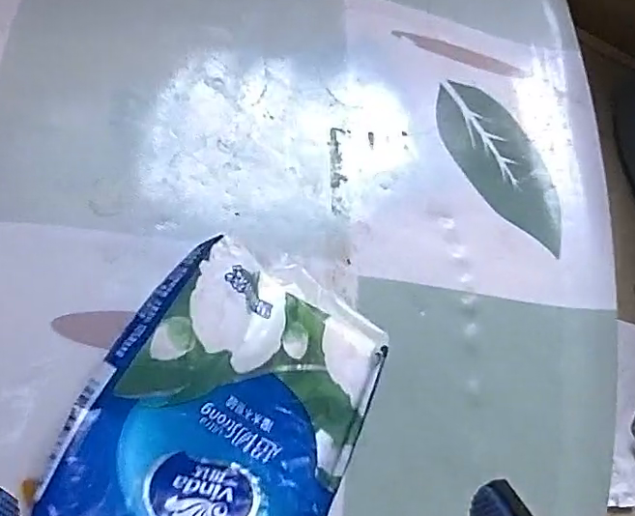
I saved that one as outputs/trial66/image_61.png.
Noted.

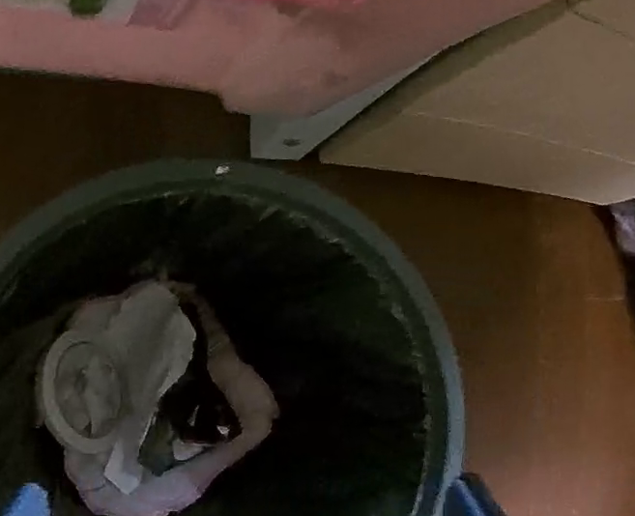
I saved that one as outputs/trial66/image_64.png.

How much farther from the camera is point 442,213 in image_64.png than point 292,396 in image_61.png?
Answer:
54.6 centimetres
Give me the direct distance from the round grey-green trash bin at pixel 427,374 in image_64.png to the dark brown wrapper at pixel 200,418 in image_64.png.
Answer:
About 23.3 centimetres
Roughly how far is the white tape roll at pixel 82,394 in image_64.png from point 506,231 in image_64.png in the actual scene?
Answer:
About 51.6 centimetres
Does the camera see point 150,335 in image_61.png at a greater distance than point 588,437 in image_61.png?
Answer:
No
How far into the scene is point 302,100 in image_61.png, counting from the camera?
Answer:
About 16.6 centimetres
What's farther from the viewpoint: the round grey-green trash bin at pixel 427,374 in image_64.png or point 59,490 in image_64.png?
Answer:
Point 59,490 in image_64.png
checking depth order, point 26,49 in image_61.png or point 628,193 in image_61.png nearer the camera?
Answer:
Point 26,49 in image_61.png
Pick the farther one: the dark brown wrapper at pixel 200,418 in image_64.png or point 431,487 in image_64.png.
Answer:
The dark brown wrapper at pixel 200,418 in image_64.png
